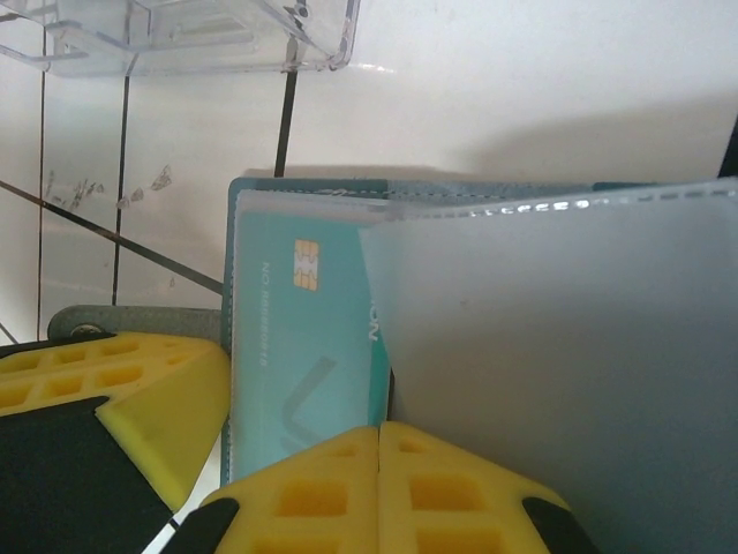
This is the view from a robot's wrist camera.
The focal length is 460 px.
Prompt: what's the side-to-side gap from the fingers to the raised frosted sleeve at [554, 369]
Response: 0.03 m to the right

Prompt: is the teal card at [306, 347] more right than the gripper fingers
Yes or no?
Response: no

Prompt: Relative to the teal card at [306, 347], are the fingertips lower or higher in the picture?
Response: lower

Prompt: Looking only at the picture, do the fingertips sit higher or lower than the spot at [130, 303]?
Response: lower

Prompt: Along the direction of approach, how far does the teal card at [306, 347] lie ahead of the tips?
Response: 0.02 m

